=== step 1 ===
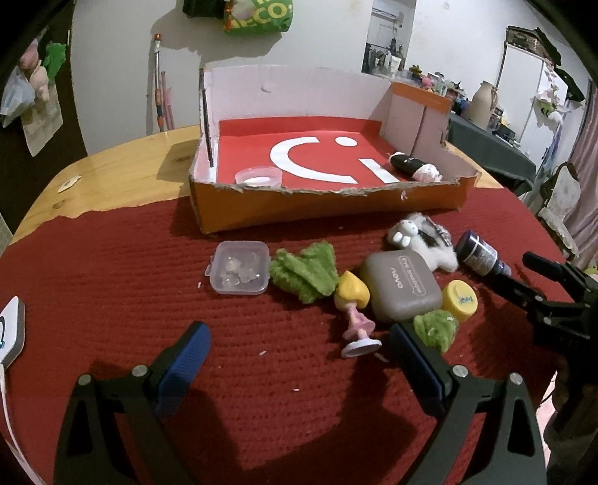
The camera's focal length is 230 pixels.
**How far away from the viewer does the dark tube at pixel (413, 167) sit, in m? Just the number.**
0.203

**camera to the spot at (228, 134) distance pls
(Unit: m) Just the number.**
0.252

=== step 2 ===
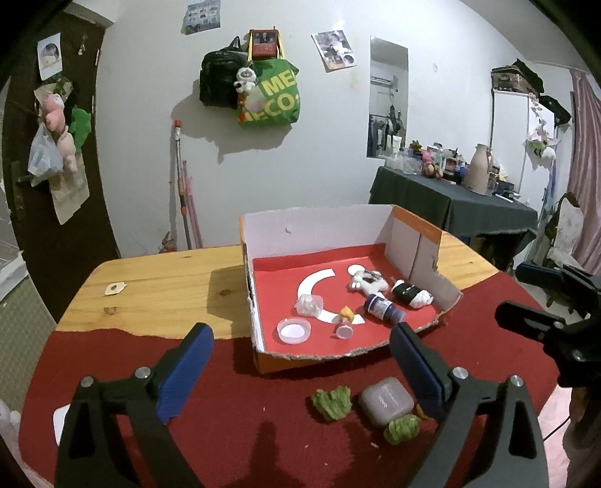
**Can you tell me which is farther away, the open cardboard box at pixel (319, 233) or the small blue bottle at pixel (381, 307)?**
open cardboard box

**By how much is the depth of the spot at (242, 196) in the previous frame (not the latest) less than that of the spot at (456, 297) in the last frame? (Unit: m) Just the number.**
0.122

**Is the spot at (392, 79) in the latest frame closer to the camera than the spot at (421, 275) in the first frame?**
no

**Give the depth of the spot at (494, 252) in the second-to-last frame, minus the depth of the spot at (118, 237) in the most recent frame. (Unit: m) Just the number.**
-0.991

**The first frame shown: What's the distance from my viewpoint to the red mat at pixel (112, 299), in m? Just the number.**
0.108

